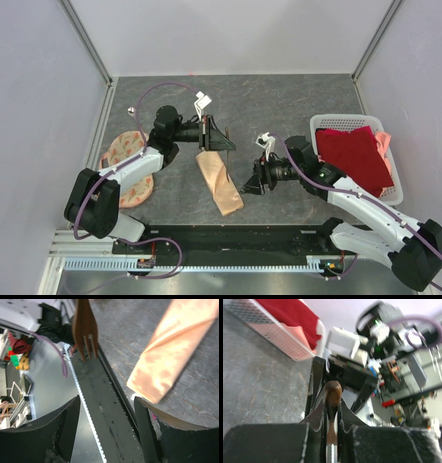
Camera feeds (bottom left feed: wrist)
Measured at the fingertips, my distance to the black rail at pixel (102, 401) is 234 millimetres.
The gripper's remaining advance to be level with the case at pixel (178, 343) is 138 millimetres.
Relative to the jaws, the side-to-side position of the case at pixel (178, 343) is 135 millimetres to the right.
